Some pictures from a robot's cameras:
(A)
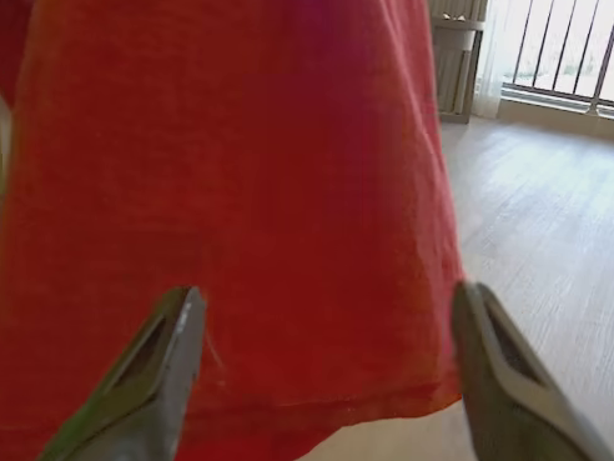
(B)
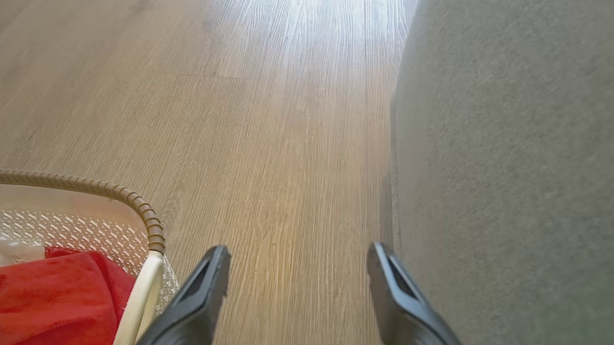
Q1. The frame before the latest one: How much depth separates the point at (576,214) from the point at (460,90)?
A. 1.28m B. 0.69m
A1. A.

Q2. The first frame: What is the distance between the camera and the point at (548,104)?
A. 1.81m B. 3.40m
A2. B.

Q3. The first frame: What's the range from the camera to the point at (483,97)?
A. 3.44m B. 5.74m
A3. A.

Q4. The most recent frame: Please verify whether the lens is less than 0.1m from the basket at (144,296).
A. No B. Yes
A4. A.

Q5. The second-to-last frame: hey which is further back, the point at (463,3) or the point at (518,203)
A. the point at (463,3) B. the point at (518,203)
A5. A.

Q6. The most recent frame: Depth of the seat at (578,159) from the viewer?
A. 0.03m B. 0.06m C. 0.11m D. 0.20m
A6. C.

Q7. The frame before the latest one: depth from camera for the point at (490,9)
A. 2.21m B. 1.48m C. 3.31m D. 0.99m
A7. C.

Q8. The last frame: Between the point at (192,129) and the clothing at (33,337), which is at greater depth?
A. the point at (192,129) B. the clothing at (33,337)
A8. A.

